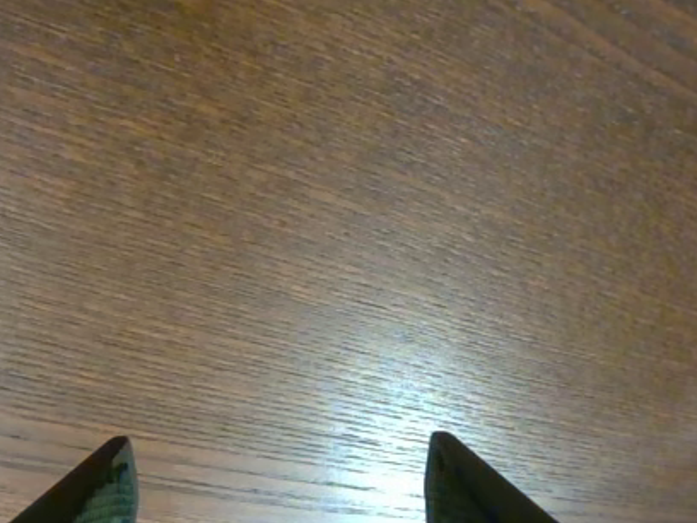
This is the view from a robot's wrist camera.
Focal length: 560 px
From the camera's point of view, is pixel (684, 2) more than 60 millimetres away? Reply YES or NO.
YES.

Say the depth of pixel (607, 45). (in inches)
5.7

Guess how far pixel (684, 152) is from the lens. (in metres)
0.164

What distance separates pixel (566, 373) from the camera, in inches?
7.4

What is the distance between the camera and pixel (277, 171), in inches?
5.4

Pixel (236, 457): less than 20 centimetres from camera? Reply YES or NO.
YES.

